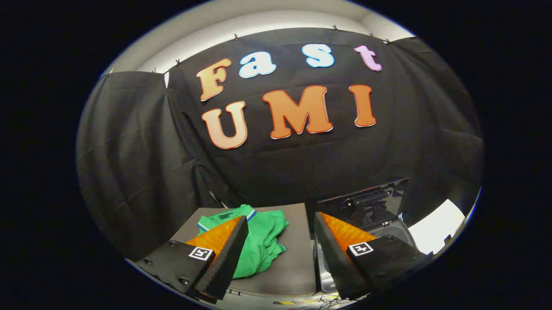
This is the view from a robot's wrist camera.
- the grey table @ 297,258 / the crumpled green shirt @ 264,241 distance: 8 cm
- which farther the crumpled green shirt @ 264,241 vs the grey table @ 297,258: the crumpled green shirt
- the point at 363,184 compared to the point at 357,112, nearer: the point at 357,112
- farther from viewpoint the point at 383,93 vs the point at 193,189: the point at 193,189
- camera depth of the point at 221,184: 113 cm
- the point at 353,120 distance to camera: 77 cm
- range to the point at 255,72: 72 cm
